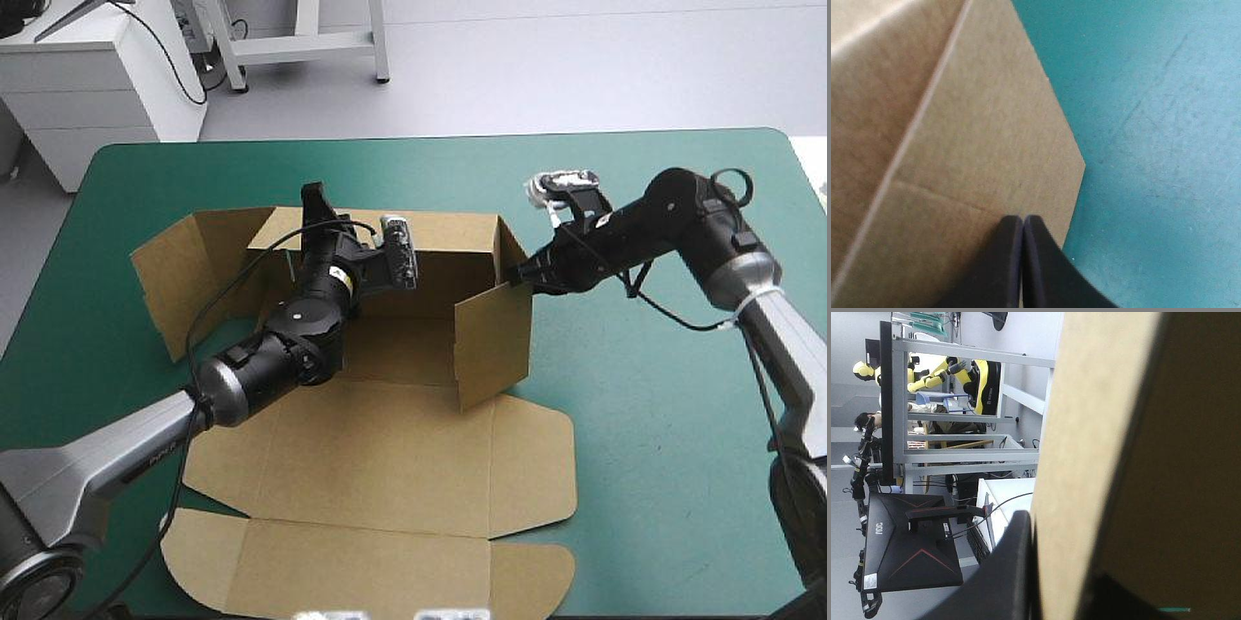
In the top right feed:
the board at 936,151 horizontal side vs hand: Left.
